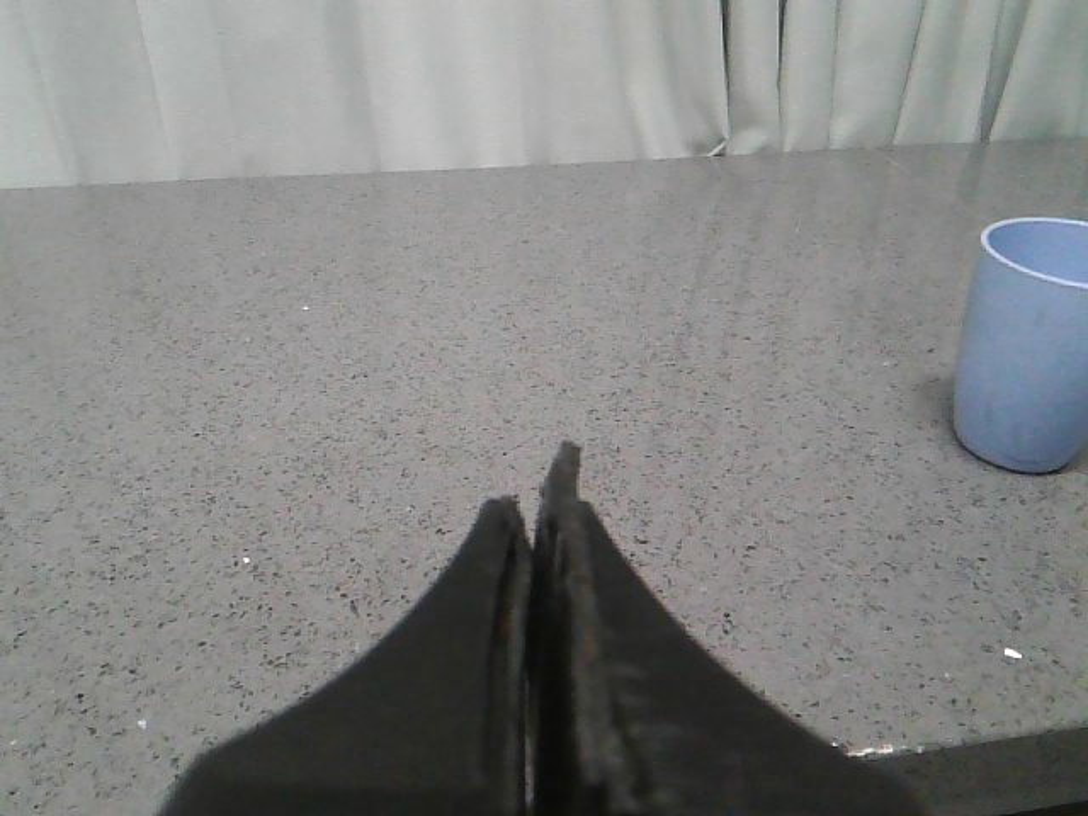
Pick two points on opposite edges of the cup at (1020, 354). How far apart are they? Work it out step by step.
True size ≈ 12.1 cm
Opposite edges: (1020, 218), (1020, 471)
Apparent size = 471 - 218 = 253 px
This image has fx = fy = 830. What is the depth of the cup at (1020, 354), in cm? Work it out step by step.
Depth = focal length * true size / apparent size = 830 * 12.1 / 253 = 39.7 cm
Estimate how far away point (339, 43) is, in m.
0.741
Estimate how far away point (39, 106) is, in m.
0.734
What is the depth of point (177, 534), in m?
0.375
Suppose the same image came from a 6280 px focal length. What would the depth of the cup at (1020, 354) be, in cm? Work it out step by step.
Depth = focal length * true size / apparent size = 6280 * 12.1 / 253 = 300.3 cm
